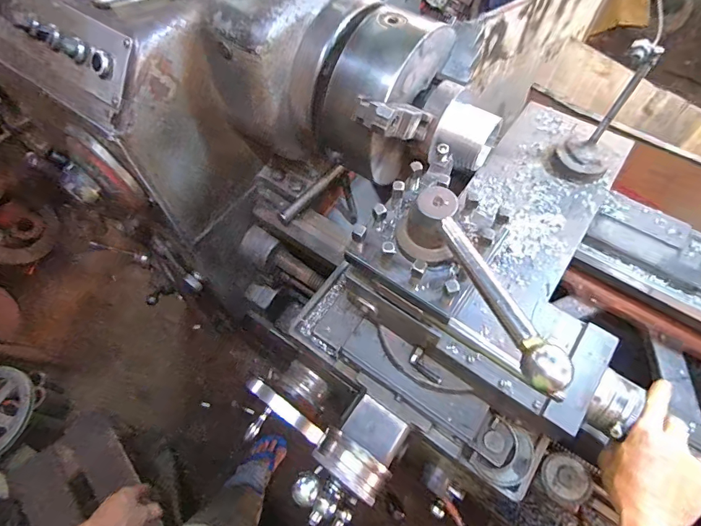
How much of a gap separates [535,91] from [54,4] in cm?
106.0

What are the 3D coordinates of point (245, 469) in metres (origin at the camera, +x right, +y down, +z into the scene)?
(-0.336, 0.661, 1.279)

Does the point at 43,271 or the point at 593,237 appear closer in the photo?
the point at 593,237

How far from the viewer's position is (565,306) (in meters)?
0.736

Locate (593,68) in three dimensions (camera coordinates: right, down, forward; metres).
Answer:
(0.683, -0.547, 1.146)

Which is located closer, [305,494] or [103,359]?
[305,494]

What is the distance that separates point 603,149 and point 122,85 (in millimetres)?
705

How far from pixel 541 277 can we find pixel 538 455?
234 millimetres

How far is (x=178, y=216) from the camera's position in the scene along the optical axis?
67.1 cm

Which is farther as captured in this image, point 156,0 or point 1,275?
point 1,275

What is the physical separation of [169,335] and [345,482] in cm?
128.7

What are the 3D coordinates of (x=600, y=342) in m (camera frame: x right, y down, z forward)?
(0.281, 0.090, 0.458)

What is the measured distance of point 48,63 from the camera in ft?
1.788

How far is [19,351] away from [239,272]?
125.9cm

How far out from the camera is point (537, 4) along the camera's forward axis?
98.3cm

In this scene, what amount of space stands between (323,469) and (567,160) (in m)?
0.583

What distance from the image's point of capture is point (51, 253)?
5.487 feet

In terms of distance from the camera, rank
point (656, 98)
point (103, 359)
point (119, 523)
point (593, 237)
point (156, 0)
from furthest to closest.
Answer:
point (103, 359)
point (656, 98)
point (593, 237)
point (119, 523)
point (156, 0)

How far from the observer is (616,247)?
0.692 m

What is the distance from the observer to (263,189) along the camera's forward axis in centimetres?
79.3

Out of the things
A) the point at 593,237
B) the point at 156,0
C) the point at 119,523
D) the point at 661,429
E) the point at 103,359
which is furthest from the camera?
the point at 103,359

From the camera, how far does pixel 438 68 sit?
563mm

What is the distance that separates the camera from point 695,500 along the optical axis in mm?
383
